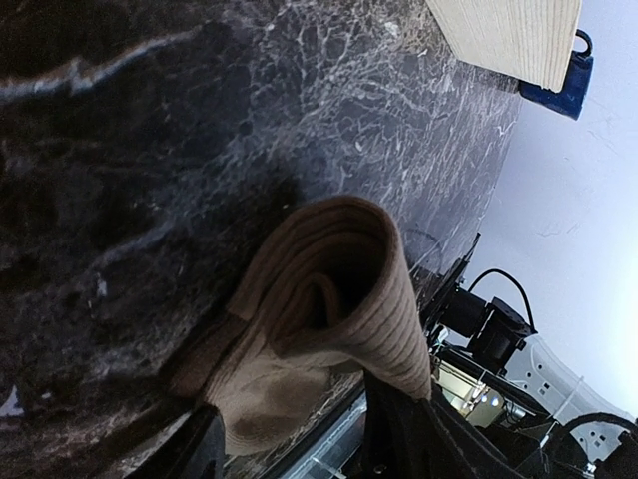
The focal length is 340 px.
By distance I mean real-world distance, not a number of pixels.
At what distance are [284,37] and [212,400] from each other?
0.093 metres

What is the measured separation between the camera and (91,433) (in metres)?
0.064

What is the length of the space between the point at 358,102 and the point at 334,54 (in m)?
0.020

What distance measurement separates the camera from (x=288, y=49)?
66mm

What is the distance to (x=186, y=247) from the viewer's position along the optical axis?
2.72 inches

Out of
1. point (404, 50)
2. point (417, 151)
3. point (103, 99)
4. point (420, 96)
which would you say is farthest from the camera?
point (417, 151)

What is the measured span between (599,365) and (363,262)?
0.783m

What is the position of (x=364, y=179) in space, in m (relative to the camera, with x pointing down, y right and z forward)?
(-0.022, 0.016, 0.121)

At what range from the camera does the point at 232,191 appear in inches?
2.87

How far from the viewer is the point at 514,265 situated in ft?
1.984

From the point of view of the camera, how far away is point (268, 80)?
66 millimetres

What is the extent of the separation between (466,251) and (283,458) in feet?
1.468

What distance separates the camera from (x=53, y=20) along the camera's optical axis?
2.9cm

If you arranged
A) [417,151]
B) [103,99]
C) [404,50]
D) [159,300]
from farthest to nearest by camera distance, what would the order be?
1. [417,151]
2. [404,50]
3. [159,300]
4. [103,99]

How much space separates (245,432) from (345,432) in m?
0.306

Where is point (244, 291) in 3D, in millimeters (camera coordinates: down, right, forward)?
(14, -19, 87)

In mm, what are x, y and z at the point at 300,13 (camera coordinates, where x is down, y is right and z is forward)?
(-49, -4, 63)

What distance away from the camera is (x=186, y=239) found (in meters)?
0.068

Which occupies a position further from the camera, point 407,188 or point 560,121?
point 560,121

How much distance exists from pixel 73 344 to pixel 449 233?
1.047 feet

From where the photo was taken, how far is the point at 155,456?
0.058 meters

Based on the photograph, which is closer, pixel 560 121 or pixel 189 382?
pixel 189 382

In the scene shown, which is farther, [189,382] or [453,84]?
[453,84]
